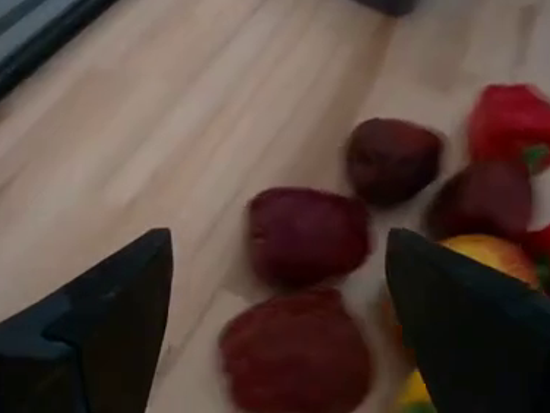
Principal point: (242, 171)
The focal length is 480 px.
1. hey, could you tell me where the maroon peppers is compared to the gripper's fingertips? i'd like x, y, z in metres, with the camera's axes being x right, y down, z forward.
[0.016, 0.072, 0.131]
